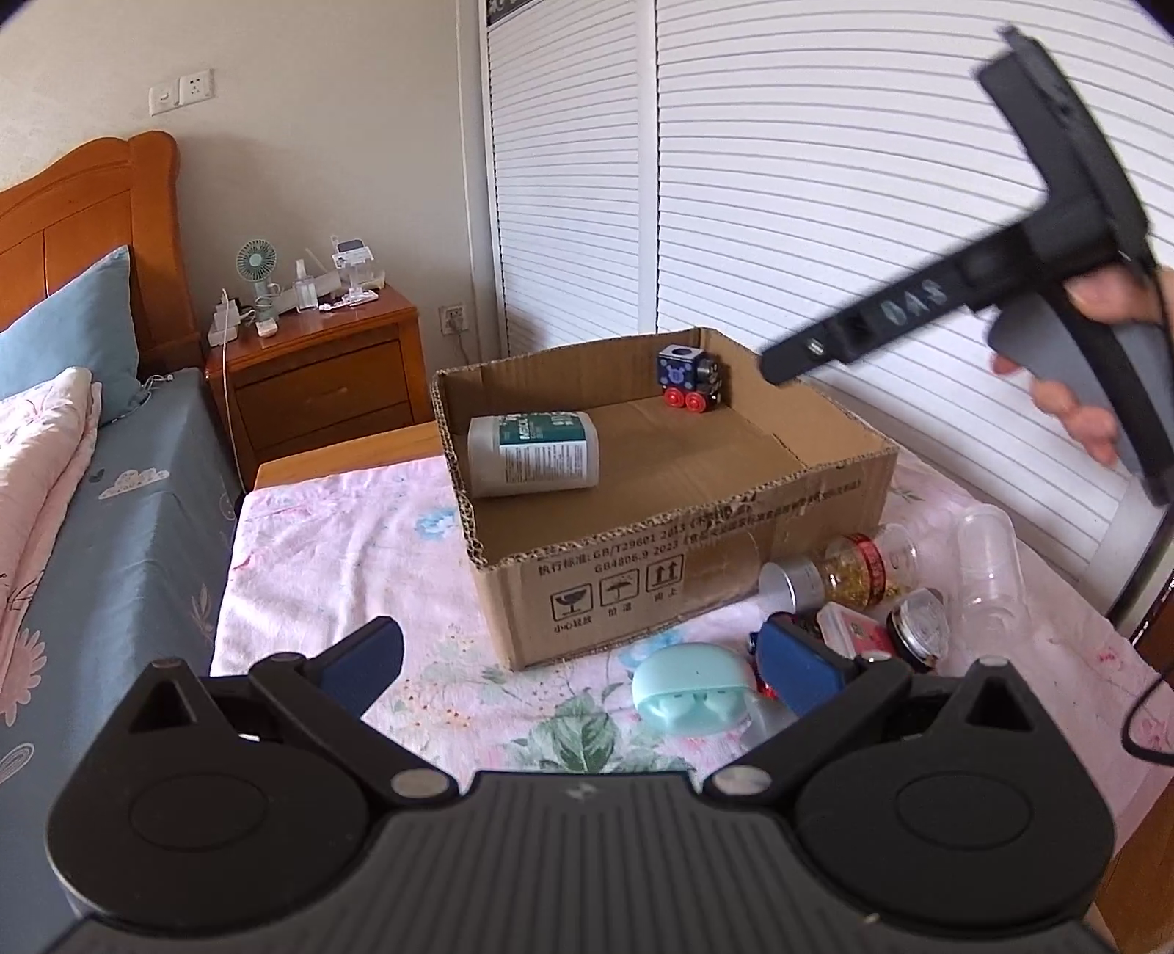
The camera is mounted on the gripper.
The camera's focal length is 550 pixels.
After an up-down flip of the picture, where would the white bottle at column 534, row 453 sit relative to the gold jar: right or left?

Left.

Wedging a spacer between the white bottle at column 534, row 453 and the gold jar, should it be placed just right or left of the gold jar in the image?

Left.

